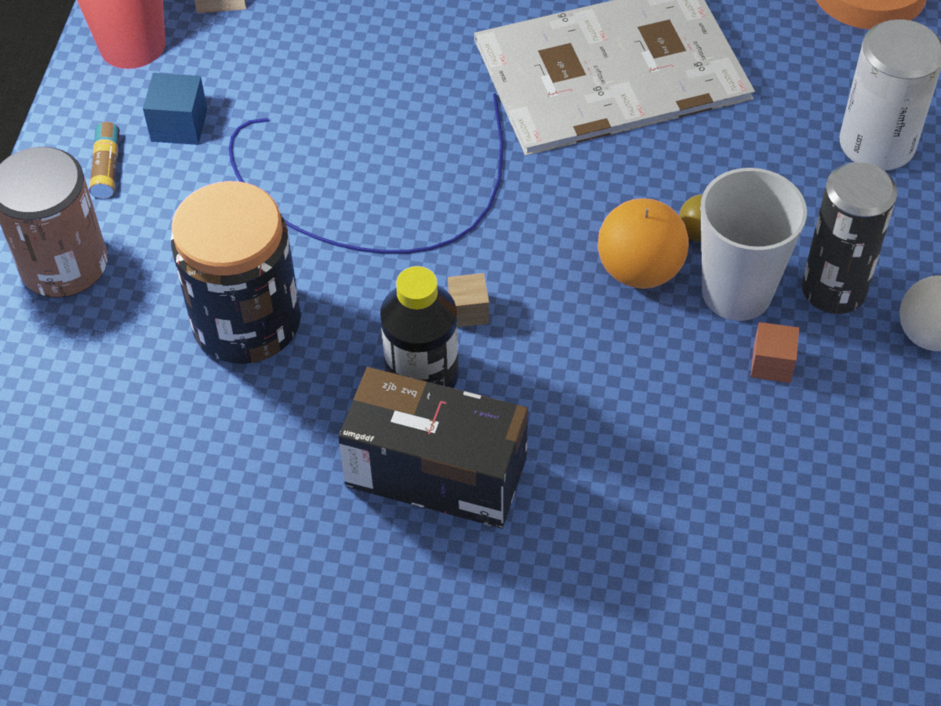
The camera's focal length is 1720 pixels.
Prompt: The can at x=50, y=222 is how far from the block at x=175, y=108?
Response: It comes to 19cm.

Prompt: Between point x=244, y=155 and the box at x=434, y=446, which is nearer the lens?
Response: The box at x=434, y=446 is closer.

Prompt: Camera-wise, the block at x=175, y=108 or point x=653, y=700, which is closer?
Response: point x=653, y=700

